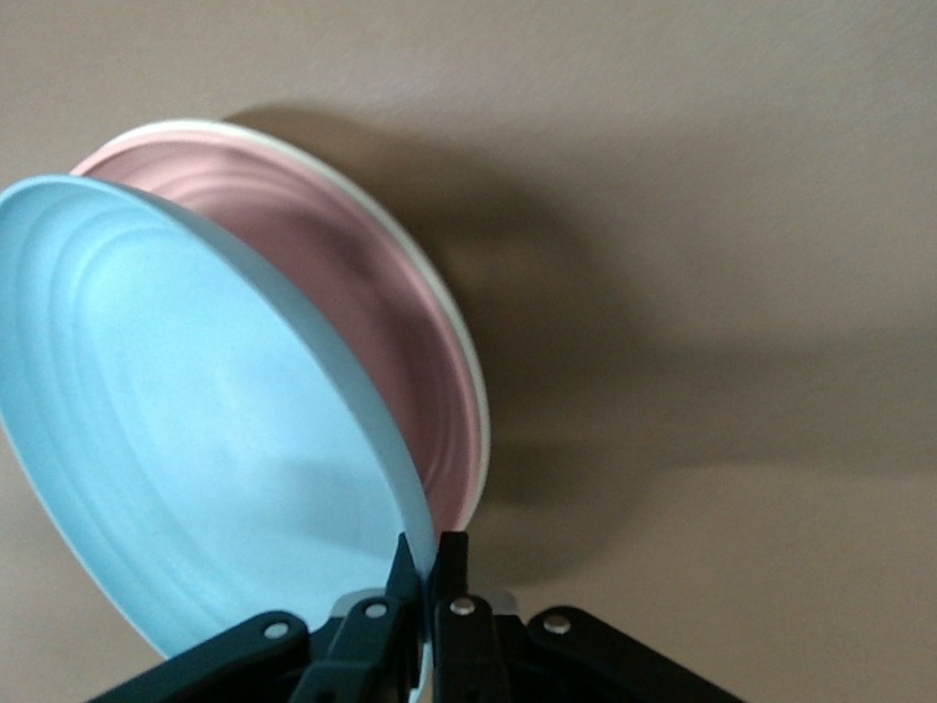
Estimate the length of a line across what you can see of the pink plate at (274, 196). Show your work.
Physical span ≈ 15.6 cm
Opposite edges: (159, 123), (488, 447)
Span in the image = √((488 - 159)² + (447 - 123)²) = 462 px
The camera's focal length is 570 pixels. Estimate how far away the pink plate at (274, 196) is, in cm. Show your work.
Distance from the camera = focal length × physical span / span in the image = 570 × 15.6 / 462 = 19.2 cm
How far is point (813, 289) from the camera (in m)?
0.17
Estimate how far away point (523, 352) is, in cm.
20.6
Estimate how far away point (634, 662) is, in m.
0.10
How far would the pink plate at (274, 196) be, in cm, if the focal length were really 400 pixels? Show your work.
Distance from the camera = focal length × physical span / span in the image = 400 × 15.6 / 462 = 13.5 cm
